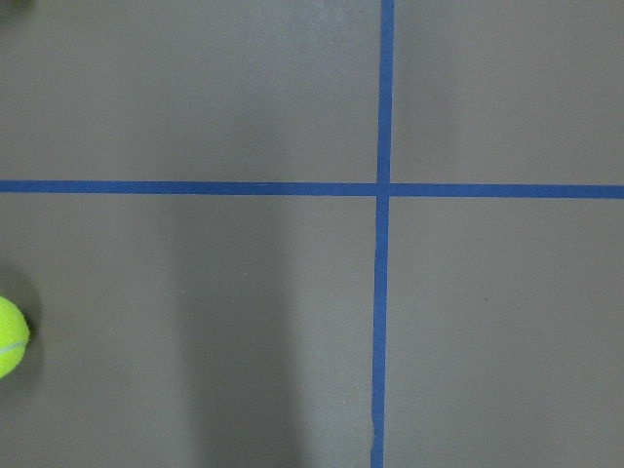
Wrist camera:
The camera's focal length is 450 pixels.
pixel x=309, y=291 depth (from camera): 35.8cm.
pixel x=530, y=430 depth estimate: 35.5cm.
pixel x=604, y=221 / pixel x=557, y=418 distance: 15.9cm.
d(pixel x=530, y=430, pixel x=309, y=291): 20.7cm.
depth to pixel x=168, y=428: 36.9cm.
